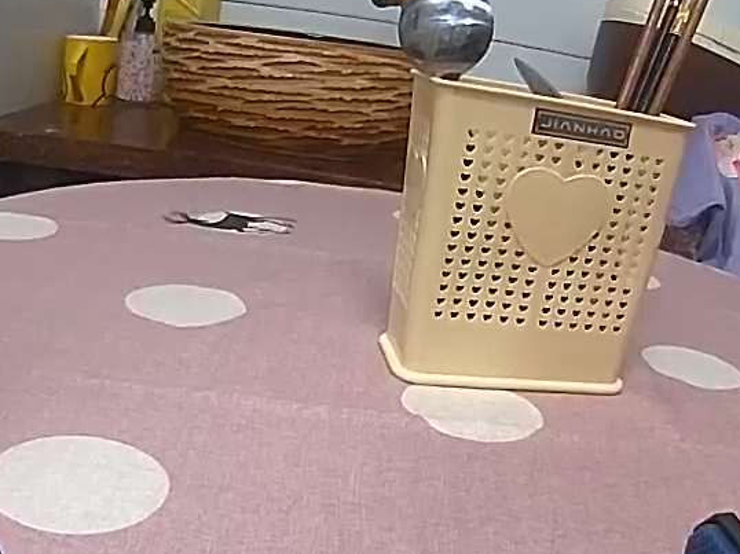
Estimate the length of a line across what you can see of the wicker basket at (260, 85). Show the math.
Actual size ≈ 13.3 cm
Edge pixels: (279, 144), (291, 33)
Size in pixels = √((291 − 279)² + (144 − 33)²) = 112 px
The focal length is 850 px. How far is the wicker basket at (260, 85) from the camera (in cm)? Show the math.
Depth = focal length × actual size ÷ size in pixels = 850 × 13.3 ÷ 112 = 100.9 cm
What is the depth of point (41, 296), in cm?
47.8
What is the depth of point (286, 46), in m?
0.94
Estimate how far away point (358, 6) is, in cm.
133.3
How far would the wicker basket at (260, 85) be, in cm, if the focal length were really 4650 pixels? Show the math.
Depth = focal length × actual size ÷ size in pixels = 4650 × 13.3 ÷ 112 = 552.2 cm
